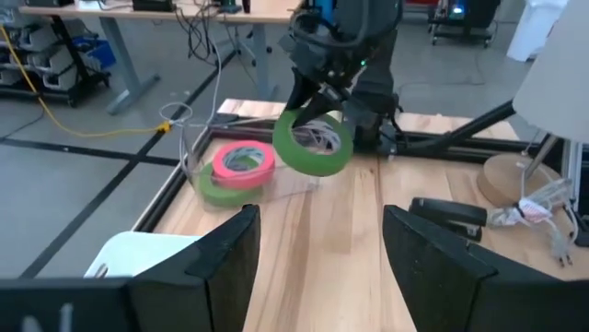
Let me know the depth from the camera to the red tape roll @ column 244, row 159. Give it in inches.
23.8 in.
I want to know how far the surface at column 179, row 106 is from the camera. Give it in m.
2.514 m.
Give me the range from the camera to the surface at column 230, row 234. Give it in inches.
3.1 in.
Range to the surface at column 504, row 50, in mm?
3467 mm.
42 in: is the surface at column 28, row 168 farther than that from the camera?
Yes.
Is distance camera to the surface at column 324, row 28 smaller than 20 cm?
No.
